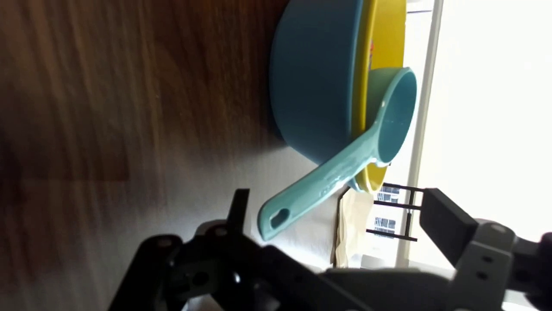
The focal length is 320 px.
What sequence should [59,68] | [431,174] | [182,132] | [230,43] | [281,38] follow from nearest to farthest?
1. [59,68]
2. [182,132]
3. [230,43]
4. [281,38]
5. [431,174]

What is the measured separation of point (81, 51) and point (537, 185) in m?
1.430

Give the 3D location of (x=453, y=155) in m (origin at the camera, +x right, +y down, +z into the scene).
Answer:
(0.703, -0.010, 1.270)

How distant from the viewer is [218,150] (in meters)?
0.180

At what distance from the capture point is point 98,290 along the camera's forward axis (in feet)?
0.397

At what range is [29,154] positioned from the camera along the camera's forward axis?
9.3 cm

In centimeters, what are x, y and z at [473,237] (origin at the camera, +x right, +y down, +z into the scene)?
(7.0, 2.8, 11.3)

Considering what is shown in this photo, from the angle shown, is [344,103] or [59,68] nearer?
[59,68]

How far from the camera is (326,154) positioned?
0.666ft

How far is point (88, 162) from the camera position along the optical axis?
11.0cm

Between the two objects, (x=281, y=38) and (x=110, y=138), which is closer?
(x=110, y=138)

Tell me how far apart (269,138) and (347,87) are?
3.36 inches

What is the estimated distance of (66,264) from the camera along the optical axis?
4.25 inches

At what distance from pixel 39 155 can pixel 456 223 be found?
15.2 cm

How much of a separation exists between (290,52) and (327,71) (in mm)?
34

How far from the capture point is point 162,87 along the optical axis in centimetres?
13.6

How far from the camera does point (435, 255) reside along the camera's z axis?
3.653 ft

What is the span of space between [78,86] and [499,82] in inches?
62.22

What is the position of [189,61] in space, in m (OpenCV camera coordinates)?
(-0.042, -0.045, 0.148)

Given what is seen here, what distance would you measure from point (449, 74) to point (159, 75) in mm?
1538

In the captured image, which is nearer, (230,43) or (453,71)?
(230,43)

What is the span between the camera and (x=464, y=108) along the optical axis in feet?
4.351

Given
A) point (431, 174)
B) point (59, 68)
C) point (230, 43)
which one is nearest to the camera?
point (59, 68)
